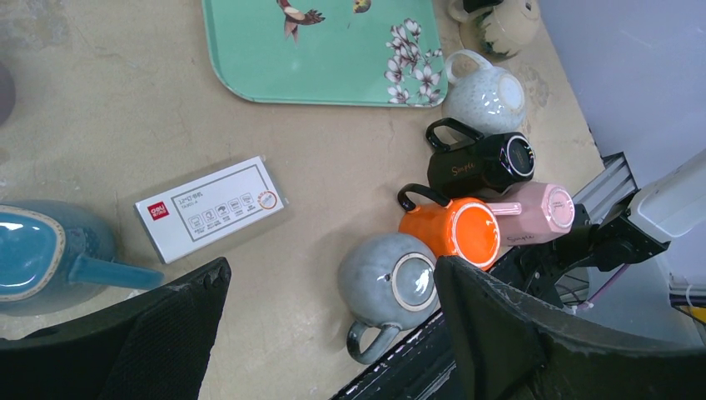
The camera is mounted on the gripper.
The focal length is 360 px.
Switching this landscape shot to portrait by rotating it 90 degrees to the left, is the orange mug near <452, 224> below or above the blue mug near <60, 267>?
1. above 2. below

1

To keep a tool well away from the orange mug near <452, 224>, on which side of the blue mug near <60, 267> should it wait, left or right in the image?
1. right 2. left

2

In the picture, is moving to the black mug near <481, 164> from the centre a move towards or away from the right edge?
1. towards 2. away from

1

If the pink mug near <543, 222> were perfectly sharp in this shot, would any blur on the blue mug near <60, 267> come from it being in front of the focus or behind the focus?
1. in front of the focus 2. behind the focus

1

Flicking between left and right images of a stereo camera here, which would appear to jump more: the blue mug near <60, 267> or the black mug near <481, 164>?
1. the blue mug 2. the black mug

1

